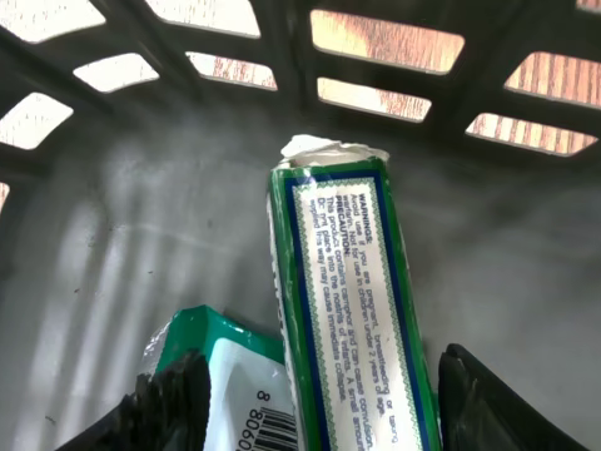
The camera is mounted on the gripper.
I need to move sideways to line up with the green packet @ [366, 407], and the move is 0.8cm to the right.
